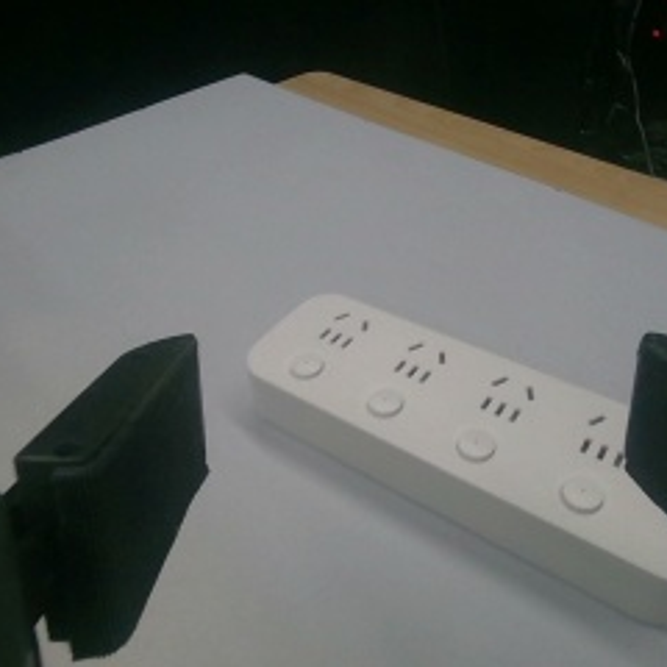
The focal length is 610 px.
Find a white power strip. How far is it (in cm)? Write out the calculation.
Position in the image: (484, 437)
Edges: (470, 530), (549, 380)
Size in the image = sqrt((549 - 470)^2 + (530 - 380)^2) = 170 px
Physical size: about 7.1 cm
Distance from the camera = focal length * physical size / size in the image = 610 * 7.1 / 170 = 25.5 cm
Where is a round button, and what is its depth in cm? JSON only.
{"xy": [585, 496], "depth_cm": 21.2}
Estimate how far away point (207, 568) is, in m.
0.235
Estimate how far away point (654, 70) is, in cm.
185.3
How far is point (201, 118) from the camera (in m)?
0.587
